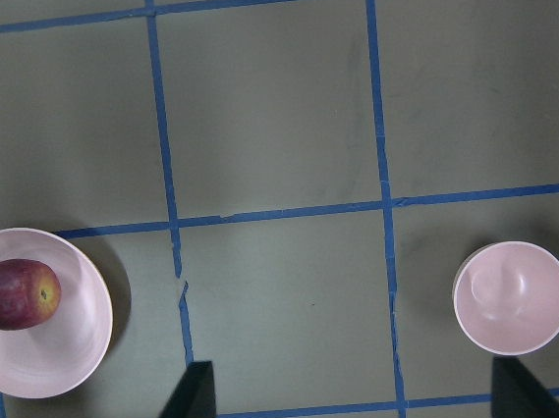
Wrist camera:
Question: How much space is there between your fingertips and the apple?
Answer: Roughly 0.427m.

